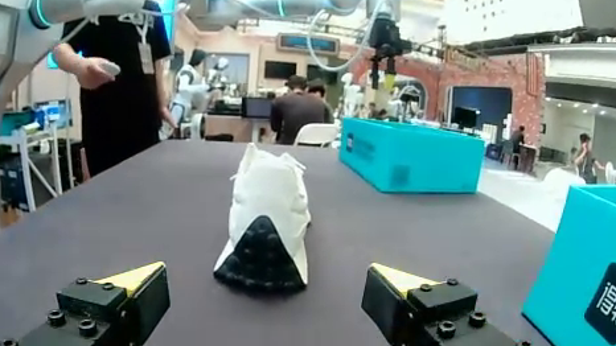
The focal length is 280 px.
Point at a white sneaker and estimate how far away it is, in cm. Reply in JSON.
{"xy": [265, 219], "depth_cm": 22.4}
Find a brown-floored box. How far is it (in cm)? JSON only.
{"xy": [414, 161], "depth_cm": 55.0}
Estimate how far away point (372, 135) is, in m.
0.63
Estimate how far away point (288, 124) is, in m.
2.17
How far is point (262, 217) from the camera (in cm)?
22.5
